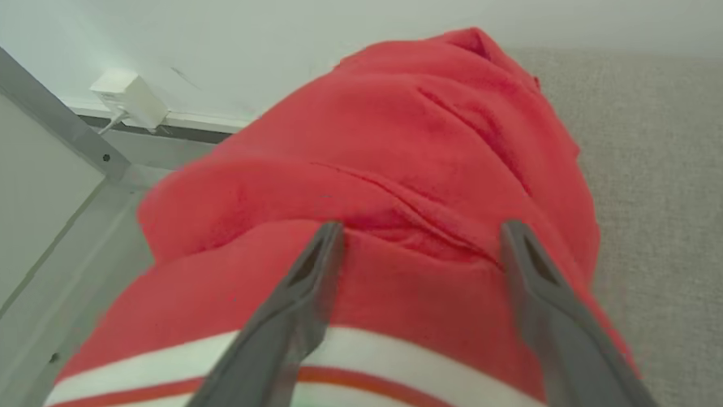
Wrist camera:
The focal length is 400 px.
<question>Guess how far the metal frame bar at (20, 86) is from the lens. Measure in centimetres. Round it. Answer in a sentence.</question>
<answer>The estimated depth of the metal frame bar at (20, 86) from the camera is 59 cm.</answer>
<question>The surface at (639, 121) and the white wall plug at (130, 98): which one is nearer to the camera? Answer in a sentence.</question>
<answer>Of the white wall plug at (130, 98) and the surface at (639, 121), the one nearer the lens is the surface at (639, 121).</answer>
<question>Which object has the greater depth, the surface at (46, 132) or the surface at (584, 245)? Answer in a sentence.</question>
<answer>Ranking the surface at (46, 132) and the surface at (584, 245) by depth, the farther comes out as the surface at (46, 132).</answer>
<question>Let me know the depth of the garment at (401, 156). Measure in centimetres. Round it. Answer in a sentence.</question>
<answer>Measured from the camera, the garment at (401, 156) is 12 cm away.</answer>
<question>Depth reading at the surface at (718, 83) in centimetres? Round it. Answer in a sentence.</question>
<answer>The range from the camera to the surface at (718, 83) is 18 cm.</answer>
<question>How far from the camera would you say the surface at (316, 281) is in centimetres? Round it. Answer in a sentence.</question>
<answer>From the lens, the surface at (316, 281) is about 9 cm away.</answer>
